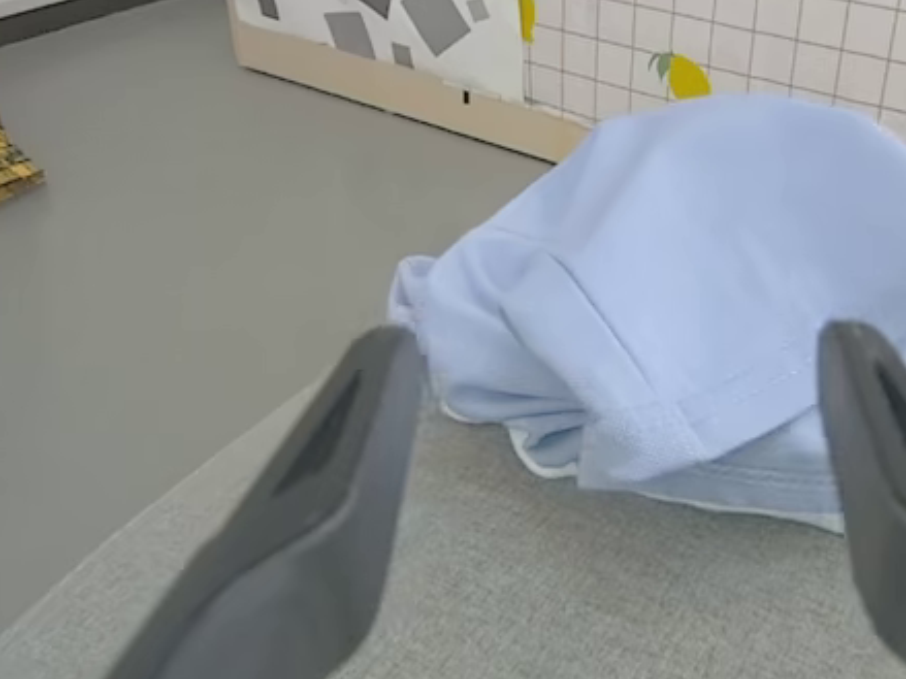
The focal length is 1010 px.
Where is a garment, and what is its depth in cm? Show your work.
Location: (739, 221)
Edges: (736, 509), (802, 103)
Size in the image = √((802 − 736)² + (509 − 103)²) = 411 px
Actual size ≈ 11.7 cm
Distance from the camera = focal length × actual size ÷ size in the image = 1010 × 11.7 ÷ 411 = 28.8 cm
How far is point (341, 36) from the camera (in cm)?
144.9
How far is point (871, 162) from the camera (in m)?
0.27
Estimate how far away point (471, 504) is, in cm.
31.1
